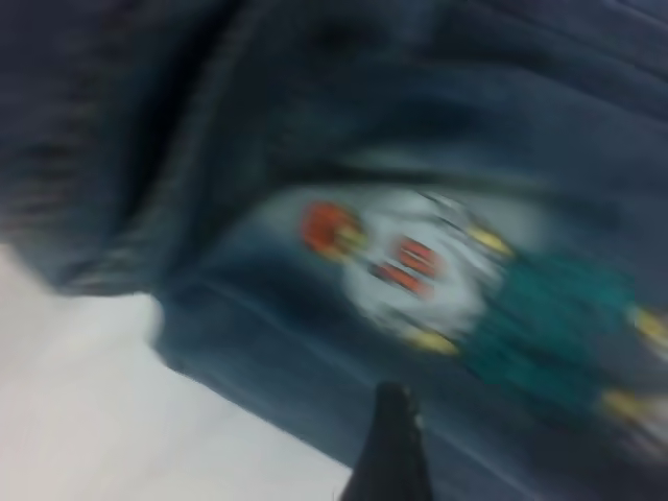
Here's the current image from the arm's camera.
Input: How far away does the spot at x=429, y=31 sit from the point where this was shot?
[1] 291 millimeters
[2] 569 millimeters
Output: [1] 291 millimeters
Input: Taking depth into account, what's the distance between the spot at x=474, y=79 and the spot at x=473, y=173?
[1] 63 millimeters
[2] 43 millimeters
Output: [2] 43 millimeters
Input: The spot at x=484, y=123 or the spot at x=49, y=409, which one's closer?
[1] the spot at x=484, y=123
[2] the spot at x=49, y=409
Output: [1] the spot at x=484, y=123
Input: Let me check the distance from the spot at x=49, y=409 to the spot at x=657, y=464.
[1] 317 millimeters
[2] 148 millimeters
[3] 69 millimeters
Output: [1] 317 millimeters
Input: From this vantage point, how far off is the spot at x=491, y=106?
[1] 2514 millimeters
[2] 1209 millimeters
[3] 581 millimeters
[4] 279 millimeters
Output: [4] 279 millimeters
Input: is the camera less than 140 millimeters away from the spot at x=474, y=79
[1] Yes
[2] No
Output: [2] No
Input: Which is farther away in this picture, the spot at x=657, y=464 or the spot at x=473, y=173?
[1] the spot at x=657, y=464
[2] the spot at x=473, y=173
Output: [2] the spot at x=473, y=173
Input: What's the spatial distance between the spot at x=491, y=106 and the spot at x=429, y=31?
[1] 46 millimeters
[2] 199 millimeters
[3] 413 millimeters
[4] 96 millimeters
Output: [1] 46 millimeters
